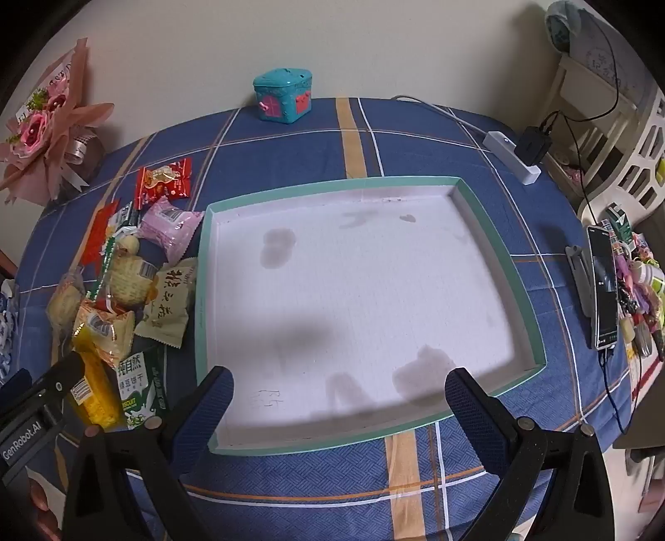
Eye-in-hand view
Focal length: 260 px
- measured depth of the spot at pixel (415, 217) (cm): 26.2
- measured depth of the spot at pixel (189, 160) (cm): 28.2
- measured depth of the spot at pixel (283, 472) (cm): 16.0
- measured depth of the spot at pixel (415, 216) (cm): 26.3
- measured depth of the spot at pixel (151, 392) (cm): 16.0
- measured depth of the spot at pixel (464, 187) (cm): 25.4
